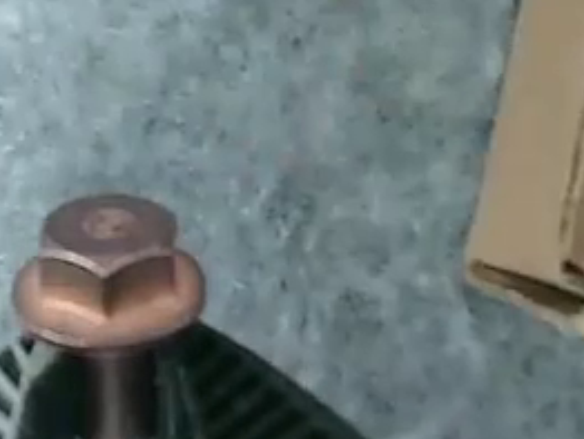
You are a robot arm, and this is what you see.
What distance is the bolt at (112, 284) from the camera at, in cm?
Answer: 10.2 cm
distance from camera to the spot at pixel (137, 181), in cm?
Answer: 15.0 cm
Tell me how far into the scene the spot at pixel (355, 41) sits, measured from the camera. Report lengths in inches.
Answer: 6.1 in
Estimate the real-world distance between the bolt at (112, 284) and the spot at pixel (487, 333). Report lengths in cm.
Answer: 7.4 cm
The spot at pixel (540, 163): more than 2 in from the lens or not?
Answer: yes
